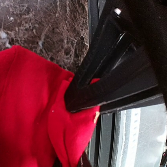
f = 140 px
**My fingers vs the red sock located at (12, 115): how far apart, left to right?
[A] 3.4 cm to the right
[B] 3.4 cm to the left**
[B] 3.4 cm to the left

